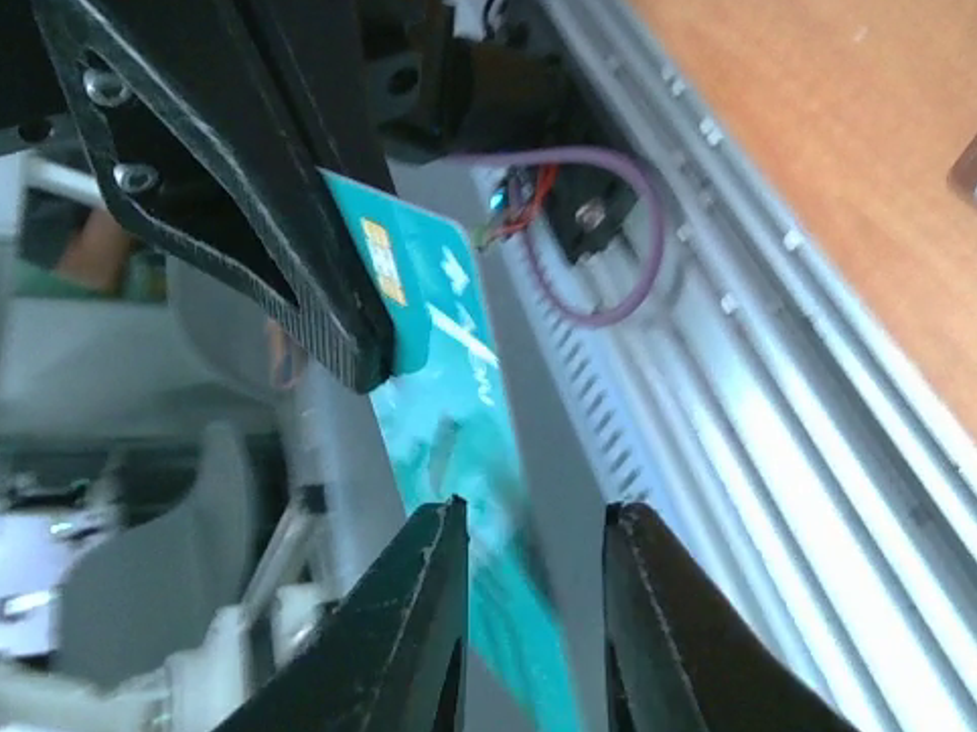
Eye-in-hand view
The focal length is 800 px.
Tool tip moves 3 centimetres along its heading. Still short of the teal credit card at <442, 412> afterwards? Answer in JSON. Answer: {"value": false}
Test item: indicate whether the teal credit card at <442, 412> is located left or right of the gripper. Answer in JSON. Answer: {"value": "left"}
